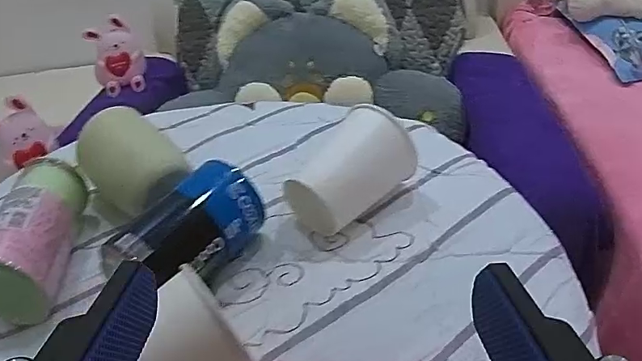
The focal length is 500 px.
Question: Does the white cup near x=368, y=157 surpass 30mm in width?
a: Yes
b: No
Answer: a

Question: camera to the blue-black can near x=206, y=222 distance pls
a: 134mm
b: 203mm
c: 306mm
Answer: c

Question: Let me know the length of the white cup near x=368, y=157.
a: 616mm
b: 338mm
c: 185mm
d: 102mm
Answer: d

